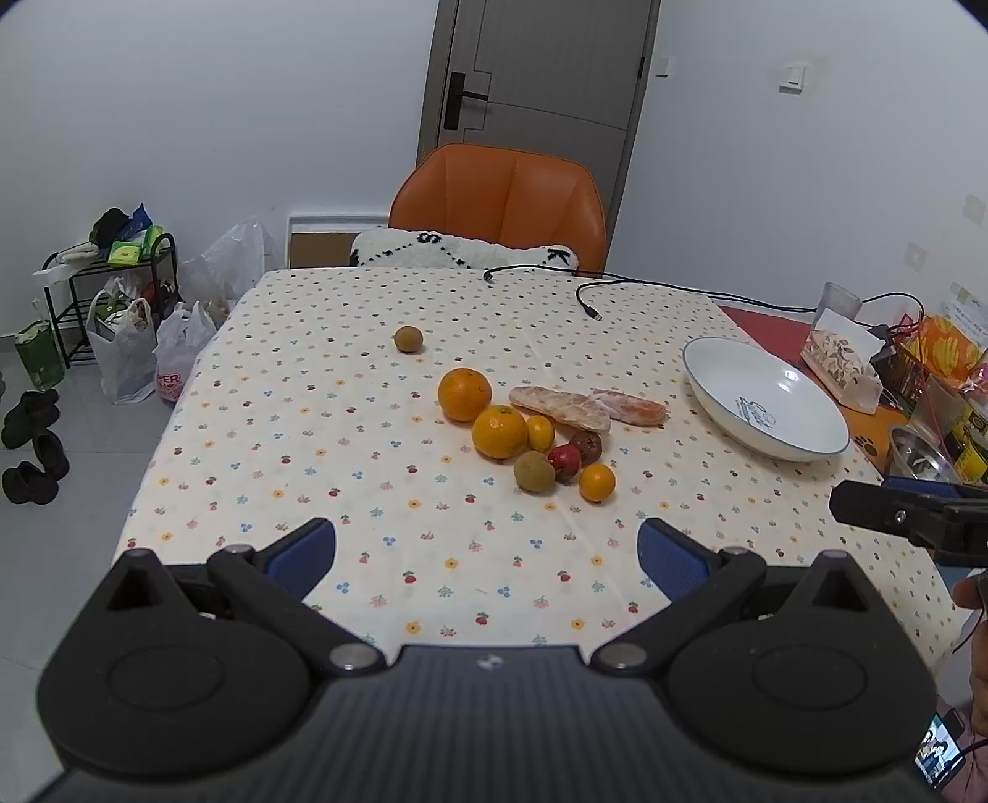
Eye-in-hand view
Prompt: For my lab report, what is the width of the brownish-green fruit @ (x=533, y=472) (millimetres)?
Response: 28

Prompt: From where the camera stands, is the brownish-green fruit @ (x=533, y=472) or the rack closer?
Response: brownish-green fruit

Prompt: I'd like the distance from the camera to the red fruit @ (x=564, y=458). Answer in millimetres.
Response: 314

